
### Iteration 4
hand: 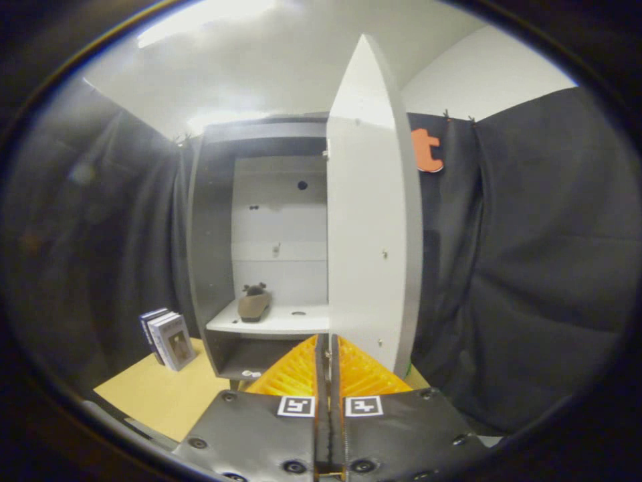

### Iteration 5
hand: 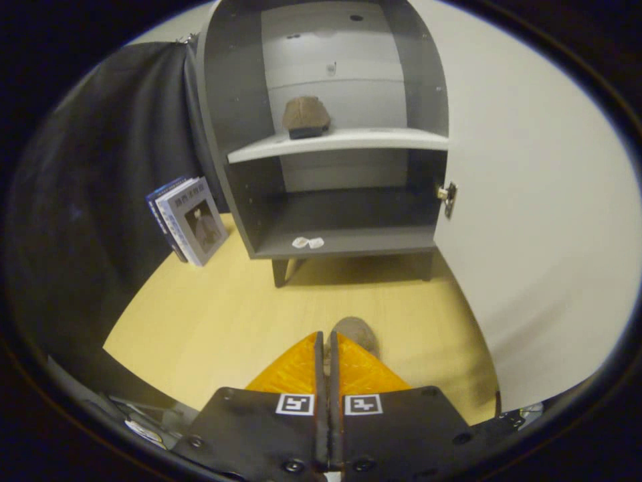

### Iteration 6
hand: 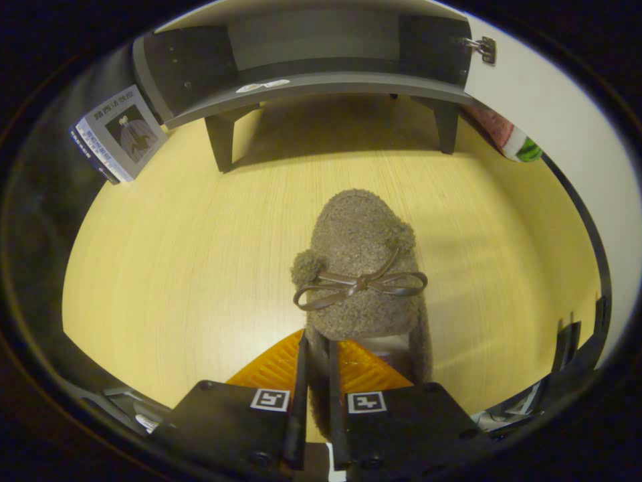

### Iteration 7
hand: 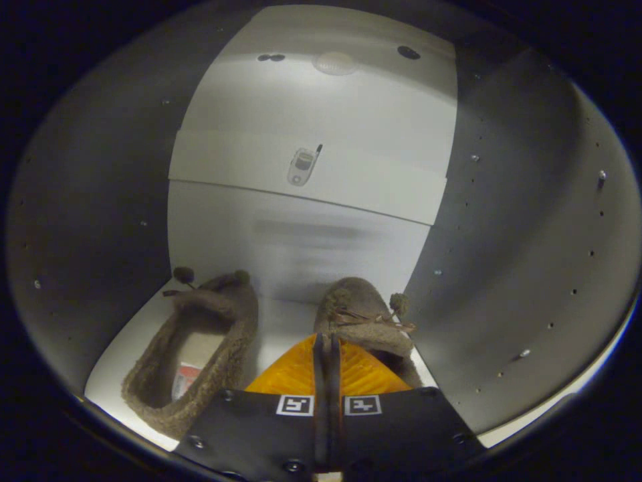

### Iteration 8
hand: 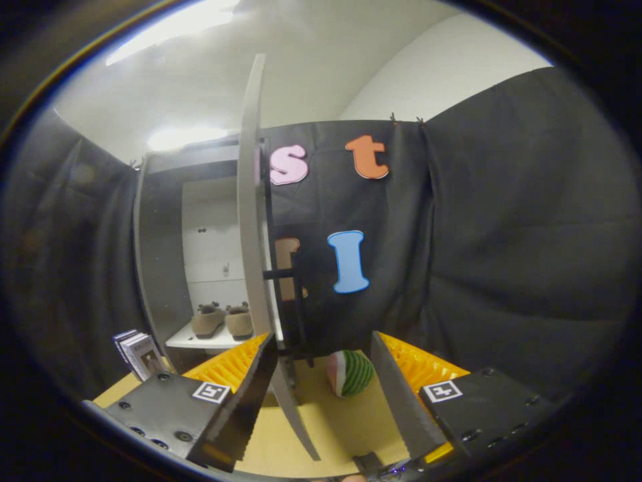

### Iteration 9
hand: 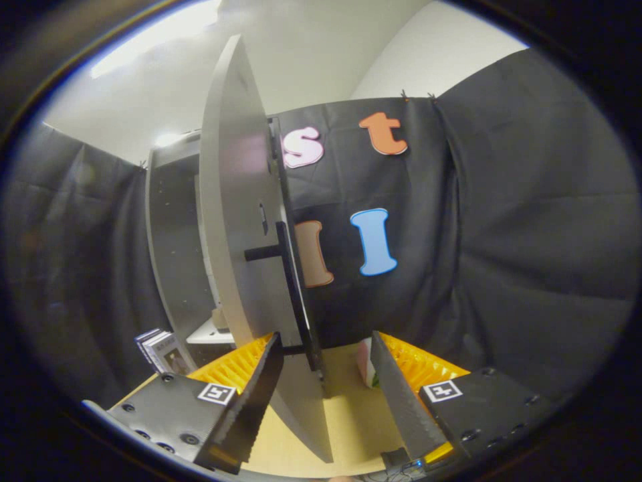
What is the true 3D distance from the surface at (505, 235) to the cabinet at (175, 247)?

Roughly 109.3cm

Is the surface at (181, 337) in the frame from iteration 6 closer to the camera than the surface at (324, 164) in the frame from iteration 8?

Yes

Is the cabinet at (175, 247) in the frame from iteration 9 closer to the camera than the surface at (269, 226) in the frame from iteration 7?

No

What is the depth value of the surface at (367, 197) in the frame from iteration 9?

Roughly 91.0cm

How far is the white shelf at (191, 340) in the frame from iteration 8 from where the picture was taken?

Roughly 47.5cm

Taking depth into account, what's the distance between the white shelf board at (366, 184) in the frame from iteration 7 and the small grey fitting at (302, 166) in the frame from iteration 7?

Roughly 7.4cm

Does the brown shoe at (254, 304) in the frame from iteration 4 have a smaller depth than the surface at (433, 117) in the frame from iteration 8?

Yes

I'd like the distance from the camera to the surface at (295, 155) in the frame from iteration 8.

Roughly 101.7cm

